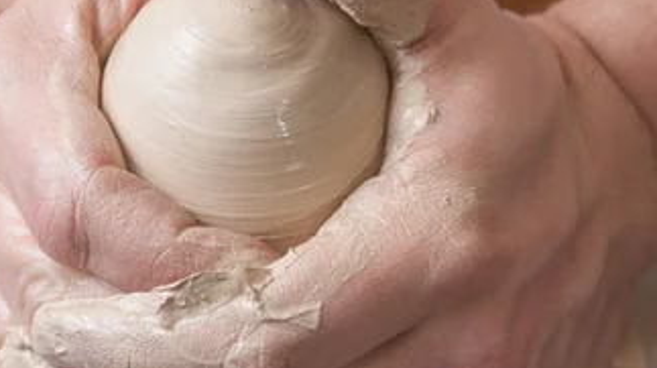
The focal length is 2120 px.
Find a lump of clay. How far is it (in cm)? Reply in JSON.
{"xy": [249, 100], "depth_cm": 41.7}
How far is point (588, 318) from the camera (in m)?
0.45
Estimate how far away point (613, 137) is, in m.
0.46
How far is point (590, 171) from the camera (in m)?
0.45
